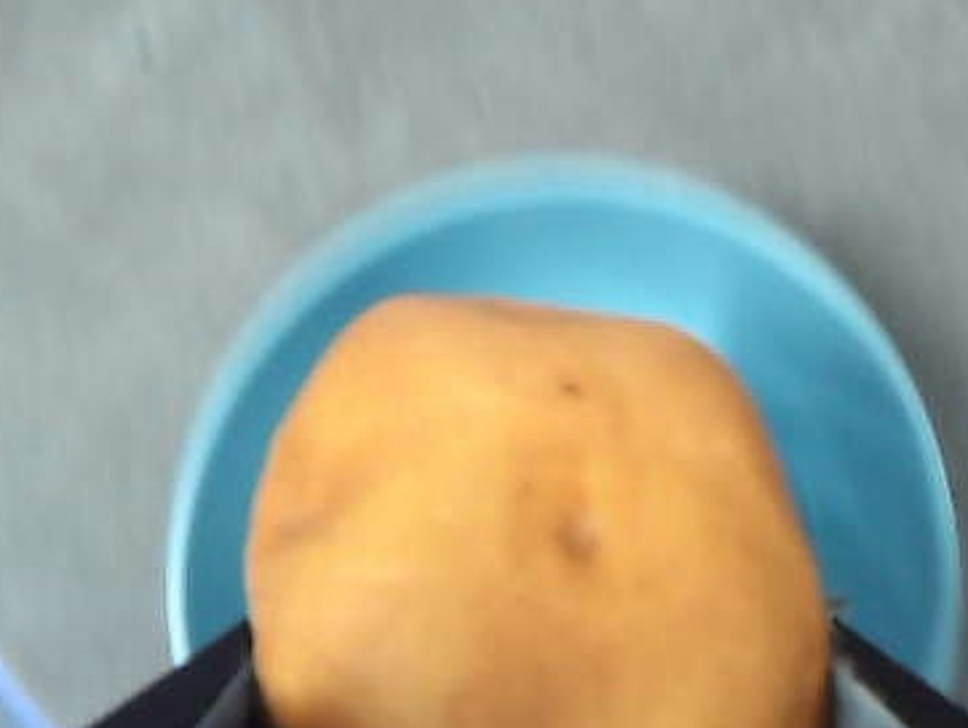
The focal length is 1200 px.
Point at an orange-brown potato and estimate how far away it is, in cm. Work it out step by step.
Pixel: (533, 592)
Edge pixels: (267, 688), (825, 670)
Apparent size = sqrt((825 - 267)**2 + (688 - 670)**2) = 558 px
Real size ~ 5.2 cm
Depth = focal length * real size / apparent size = 1200 * 5.2 / 558 = 11.2 cm
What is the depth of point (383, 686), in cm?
9.9
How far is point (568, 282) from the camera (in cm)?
21.6
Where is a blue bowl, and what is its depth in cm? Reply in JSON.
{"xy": [570, 231], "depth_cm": 20.7}
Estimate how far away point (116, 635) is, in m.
0.25
